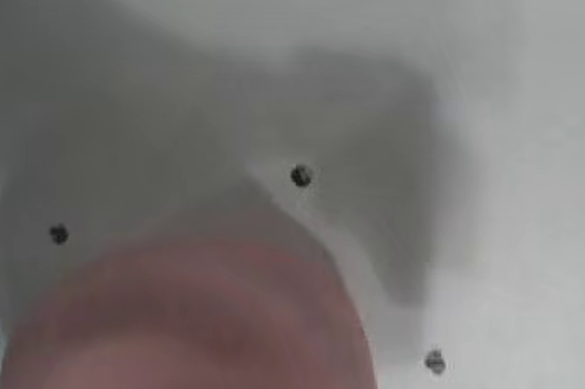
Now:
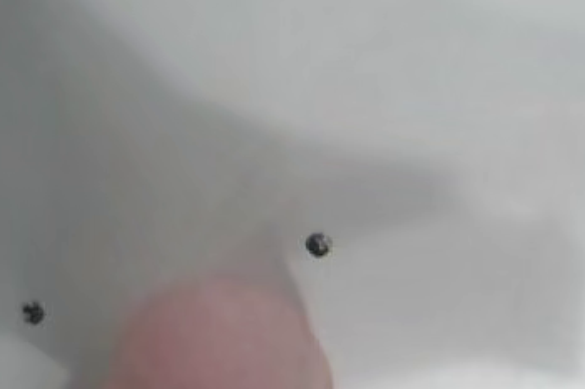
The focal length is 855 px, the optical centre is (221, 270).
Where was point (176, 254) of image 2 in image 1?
[181, 184]
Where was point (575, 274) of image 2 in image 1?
[516, 203]
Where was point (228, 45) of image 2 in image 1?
[227, 6]
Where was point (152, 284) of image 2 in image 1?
[161, 210]
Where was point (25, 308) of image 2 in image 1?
[53, 229]
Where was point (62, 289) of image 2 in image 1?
[84, 214]
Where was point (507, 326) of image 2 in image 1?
[459, 248]
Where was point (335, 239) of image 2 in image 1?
[315, 172]
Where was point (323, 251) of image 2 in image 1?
[305, 181]
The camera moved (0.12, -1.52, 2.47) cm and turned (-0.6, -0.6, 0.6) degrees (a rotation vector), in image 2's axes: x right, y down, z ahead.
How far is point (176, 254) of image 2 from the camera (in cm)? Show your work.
Match in image 1: (181, 184)
Lens distortion: small
With the camera's turn undone = (181, 184) rotated by (0.6, 0.6, -0.6) degrees = (189, 175)
Parallax in y = 175 − 254 = -79 px
Pixels from centre = 175 − 270 = -95 px
Depth = (focal length × move down − pixels from centre × move ahead) ÷ parallax = (855 × (-1.52) − (-95) × 2.47) ÷ (-79) = (-1299.6 − (-234.65)) ÷ (-79) = -1064.95 ÷ (-79) = 13.5 cm
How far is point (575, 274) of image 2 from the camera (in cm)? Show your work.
Match in image 1: (516, 203)
Lens distortion: small
With the camera's turn undone = (516, 203) rotated by (0.6, 0.6, -0.6) degrees = (526, 191)
Parallax in y = 191 − 274 = -83 px
Pixels from centre = 191 − 270 = -79 px
Depth = (focal length × move down − pixels from centre × move ahead) ÷ parallax = (855 × (-1.52) − (-79) × 2.47) ÷ (-83) = (-1299.6 − (-195.13)) ÷ (-83) = -1104.47 ÷ (-83) = 13.3 cm
